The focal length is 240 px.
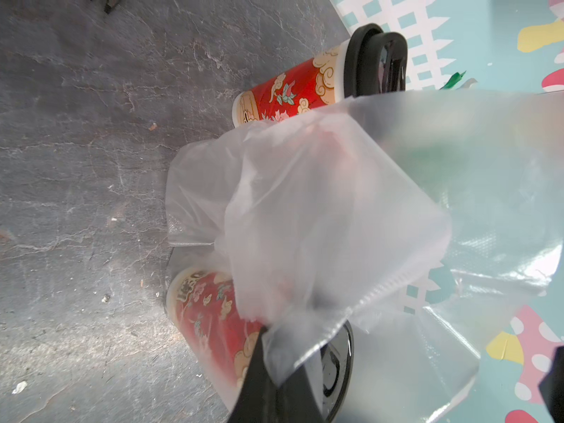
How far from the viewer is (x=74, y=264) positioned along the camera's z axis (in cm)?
19.3

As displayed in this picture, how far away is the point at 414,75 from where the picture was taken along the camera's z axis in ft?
2.047

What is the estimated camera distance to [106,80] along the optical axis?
19.5 cm

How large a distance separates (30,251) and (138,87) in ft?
0.507

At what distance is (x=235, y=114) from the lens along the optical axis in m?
0.290

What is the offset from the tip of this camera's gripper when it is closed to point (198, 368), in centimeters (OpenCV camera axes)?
(-10.1, 13.4, 19.7)

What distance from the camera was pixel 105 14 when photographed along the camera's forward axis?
19.0 centimetres

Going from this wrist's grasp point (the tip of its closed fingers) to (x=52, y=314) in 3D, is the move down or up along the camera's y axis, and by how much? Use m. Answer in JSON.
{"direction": "down", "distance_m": 0.030}

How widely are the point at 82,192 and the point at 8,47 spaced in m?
0.102

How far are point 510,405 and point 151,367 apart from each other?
2.548 feet

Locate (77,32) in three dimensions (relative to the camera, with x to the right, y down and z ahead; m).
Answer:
(-0.163, -0.133, 0.178)

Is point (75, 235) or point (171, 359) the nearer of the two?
point (75, 235)

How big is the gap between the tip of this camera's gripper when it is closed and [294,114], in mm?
190

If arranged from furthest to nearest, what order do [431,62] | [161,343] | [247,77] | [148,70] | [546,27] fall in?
[431,62]
[546,27]
[247,77]
[161,343]
[148,70]

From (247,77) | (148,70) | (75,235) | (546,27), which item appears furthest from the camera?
(546,27)

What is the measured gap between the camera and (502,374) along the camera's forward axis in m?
0.584

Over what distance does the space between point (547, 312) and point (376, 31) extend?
724 millimetres

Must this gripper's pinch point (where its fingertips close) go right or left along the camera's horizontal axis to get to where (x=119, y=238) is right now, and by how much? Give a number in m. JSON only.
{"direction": "left", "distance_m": 0.149}

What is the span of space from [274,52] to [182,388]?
0.428m

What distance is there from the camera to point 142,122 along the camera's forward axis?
0.219 m

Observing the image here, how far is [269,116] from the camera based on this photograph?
25.0 centimetres

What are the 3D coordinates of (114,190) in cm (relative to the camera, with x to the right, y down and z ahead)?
(-15.2, -1.8, 20.8)

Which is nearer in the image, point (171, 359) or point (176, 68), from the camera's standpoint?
point (176, 68)

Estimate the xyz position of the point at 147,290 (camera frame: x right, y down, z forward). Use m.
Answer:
(-0.139, 0.076, 0.239)

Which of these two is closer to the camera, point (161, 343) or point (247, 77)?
point (161, 343)

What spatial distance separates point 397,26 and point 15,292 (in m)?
0.698

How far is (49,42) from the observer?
0.548 feet
